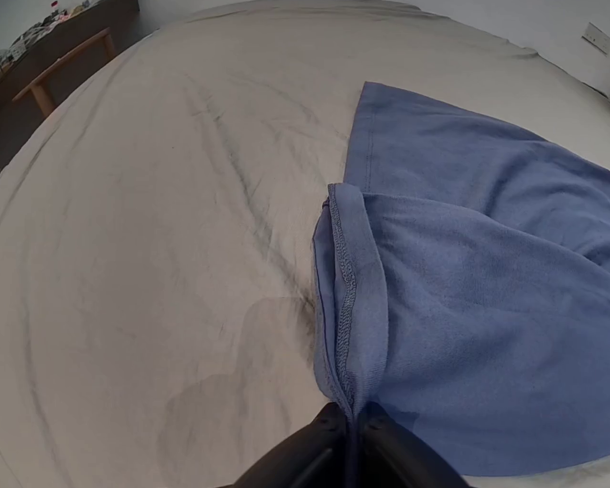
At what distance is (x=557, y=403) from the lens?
0.340 feet

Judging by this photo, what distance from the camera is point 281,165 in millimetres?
201

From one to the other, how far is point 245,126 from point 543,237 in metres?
0.28

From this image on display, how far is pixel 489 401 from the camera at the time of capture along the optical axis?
11.8 centimetres

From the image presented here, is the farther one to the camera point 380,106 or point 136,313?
point 380,106

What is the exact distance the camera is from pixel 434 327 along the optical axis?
140mm

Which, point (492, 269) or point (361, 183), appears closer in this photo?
point (492, 269)

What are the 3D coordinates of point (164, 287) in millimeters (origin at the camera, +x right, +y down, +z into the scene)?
(-88, 23, 155)

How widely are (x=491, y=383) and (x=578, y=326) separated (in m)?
0.10

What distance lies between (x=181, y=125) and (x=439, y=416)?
0.33m

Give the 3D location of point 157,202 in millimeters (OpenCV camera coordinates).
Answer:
(-115, -36, 194)

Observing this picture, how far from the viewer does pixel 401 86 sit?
280 millimetres

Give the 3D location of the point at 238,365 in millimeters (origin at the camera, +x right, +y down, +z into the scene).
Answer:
(-36, 60, 127)

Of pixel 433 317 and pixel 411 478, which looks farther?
pixel 433 317

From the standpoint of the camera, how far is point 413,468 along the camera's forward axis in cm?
5.0

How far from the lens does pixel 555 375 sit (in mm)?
115

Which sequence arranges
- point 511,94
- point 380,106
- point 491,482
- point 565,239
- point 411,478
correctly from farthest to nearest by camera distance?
point 511,94 > point 380,106 > point 565,239 > point 491,482 > point 411,478

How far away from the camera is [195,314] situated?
144 millimetres

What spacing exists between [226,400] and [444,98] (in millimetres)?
357

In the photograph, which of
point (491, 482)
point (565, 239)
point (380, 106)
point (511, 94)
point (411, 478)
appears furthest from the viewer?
point (511, 94)

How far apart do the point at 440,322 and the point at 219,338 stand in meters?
0.13

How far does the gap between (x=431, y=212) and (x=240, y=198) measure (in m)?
0.13

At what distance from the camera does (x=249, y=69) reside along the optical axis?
0.32 metres
